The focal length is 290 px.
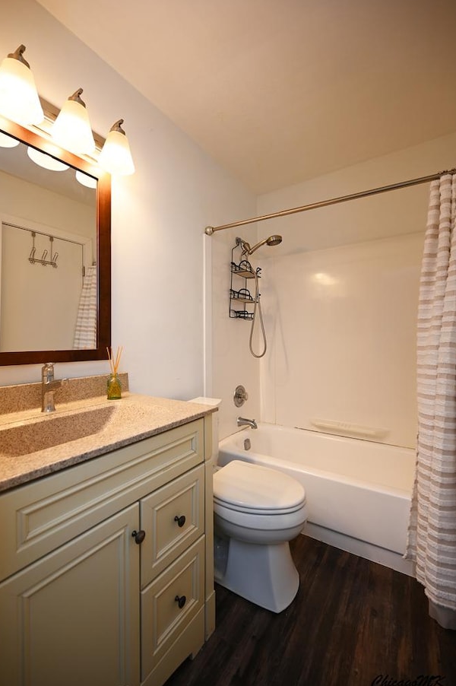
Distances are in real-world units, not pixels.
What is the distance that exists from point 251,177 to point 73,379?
2016mm

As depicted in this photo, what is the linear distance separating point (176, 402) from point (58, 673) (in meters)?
0.76

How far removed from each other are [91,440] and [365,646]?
131 centimetres

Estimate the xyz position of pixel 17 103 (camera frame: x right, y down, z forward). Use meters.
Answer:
(-0.69, -0.78, 0.92)

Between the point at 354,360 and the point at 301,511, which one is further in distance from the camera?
the point at 354,360

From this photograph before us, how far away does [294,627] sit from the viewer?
1.19 m

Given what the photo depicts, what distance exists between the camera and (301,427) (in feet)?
7.79

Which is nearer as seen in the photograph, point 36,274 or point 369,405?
point 36,274

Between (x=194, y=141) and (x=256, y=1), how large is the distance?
2.69 ft

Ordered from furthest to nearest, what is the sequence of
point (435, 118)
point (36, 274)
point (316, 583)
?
point (435, 118) → point (316, 583) → point (36, 274)

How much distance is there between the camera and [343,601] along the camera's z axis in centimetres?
130

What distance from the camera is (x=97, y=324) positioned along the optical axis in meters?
1.26

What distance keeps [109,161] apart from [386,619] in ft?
7.46

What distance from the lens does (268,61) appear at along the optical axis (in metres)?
1.31

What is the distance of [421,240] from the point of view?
75.3 inches

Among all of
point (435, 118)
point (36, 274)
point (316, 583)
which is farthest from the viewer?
point (435, 118)

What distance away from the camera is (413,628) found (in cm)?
119

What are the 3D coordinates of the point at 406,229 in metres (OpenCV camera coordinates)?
(1.21, -0.77, 1.96)

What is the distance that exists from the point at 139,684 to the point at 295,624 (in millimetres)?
665

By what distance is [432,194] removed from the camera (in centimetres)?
137

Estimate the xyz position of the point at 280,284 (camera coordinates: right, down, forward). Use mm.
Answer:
(449, -514, 2500)

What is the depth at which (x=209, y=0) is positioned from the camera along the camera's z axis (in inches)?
41.9

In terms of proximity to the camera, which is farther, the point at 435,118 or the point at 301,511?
the point at 435,118
